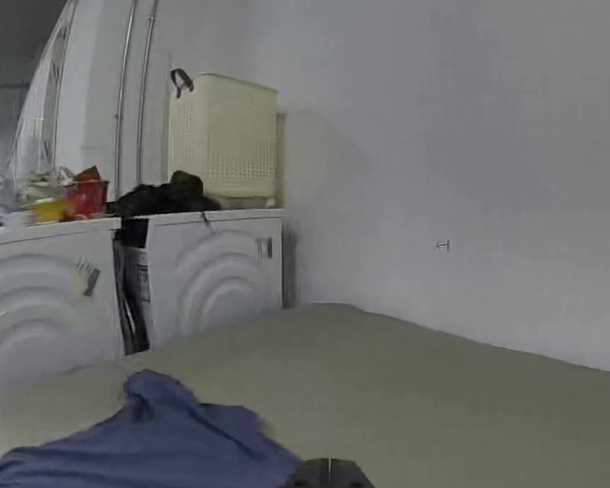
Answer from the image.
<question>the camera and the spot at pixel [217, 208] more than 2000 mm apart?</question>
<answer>No</answer>
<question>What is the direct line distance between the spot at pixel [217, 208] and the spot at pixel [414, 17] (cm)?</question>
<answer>95.7</answer>
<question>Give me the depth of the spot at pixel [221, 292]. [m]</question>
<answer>1.180</answer>
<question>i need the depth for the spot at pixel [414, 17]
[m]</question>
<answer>1.099</answer>
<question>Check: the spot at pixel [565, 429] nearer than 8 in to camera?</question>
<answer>No</answer>
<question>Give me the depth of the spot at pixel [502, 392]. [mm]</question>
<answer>635</answer>
